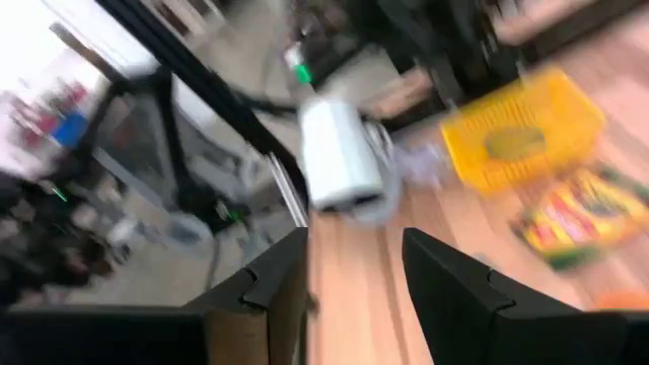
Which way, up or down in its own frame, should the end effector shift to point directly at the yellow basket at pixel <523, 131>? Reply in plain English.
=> In the gripper's own frame, pointing straight at the yellow basket at pixel <523, 131> requires the gripper to move down.
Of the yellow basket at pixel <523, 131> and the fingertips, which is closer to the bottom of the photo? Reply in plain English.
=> The fingertips are nearer the bottom of the photo than the yellow basket at pixel <523, 131>.
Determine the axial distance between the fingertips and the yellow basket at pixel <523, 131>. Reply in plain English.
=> Depth-wise, along the approach, the yellow basket at pixel <523, 131> lies in front of the fingers by 34.7 cm.
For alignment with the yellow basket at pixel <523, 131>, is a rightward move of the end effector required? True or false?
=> true
